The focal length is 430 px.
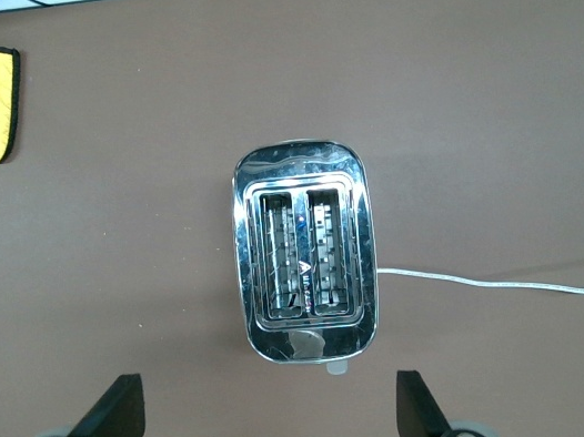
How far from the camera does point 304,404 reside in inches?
25.97

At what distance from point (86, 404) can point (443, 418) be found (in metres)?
0.717

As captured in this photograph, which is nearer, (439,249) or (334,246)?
(334,246)

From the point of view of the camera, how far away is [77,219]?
683mm

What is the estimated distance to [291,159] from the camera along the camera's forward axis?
0.475 m

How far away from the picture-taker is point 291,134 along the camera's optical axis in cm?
66.1

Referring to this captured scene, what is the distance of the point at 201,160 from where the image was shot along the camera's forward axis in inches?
26.39

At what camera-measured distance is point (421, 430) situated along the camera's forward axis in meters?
0.116

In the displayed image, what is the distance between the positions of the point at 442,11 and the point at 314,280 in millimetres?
463

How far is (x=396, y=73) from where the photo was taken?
2.133ft

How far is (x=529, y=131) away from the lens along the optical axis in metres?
0.636

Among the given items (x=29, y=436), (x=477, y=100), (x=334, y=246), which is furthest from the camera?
(x=29, y=436)

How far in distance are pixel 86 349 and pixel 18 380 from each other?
12.4 centimetres

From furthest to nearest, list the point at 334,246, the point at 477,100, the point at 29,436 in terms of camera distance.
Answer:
1. the point at 29,436
2. the point at 477,100
3. the point at 334,246

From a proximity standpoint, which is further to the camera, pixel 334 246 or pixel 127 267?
pixel 127 267

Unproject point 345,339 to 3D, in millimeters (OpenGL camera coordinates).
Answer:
(60, -134, -473)

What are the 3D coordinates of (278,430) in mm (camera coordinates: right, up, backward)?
(-22, -331, -662)

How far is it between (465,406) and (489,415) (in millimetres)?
37

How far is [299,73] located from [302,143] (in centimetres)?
22.6

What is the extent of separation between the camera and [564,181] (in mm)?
631

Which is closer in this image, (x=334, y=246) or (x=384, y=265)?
(x=334, y=246)

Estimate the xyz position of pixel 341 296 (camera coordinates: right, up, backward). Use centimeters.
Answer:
(5.6, -8.9, -48.9)

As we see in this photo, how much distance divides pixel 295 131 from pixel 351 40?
0.533 feet
